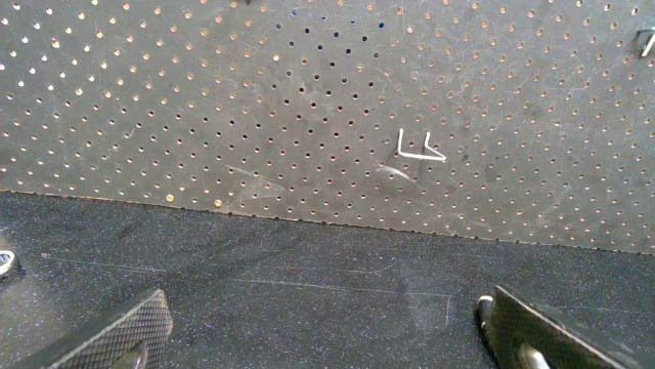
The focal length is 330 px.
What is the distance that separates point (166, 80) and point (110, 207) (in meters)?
0.157

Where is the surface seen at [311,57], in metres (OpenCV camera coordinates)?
(-0.009, -0.118, 0.305)

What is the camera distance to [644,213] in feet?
1.241

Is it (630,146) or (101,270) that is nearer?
(101,270)

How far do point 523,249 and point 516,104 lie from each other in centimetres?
17.9

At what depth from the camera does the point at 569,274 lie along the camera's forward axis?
36.6cm

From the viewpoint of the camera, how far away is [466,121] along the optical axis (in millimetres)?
333

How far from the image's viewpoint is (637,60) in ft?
1.005

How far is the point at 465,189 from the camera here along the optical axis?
36.8cm

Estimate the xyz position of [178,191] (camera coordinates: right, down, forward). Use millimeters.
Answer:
(-157, 6, 364)

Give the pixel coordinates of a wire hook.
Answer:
[421, 157]

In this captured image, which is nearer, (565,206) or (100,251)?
(100,251)

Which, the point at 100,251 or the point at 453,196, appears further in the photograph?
the point at 453,196

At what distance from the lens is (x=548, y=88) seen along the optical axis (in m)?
0.318

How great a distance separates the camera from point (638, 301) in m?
0.342

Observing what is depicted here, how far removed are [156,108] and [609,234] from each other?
0.529m

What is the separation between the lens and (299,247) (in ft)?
1.141

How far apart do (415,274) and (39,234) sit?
1.210ft
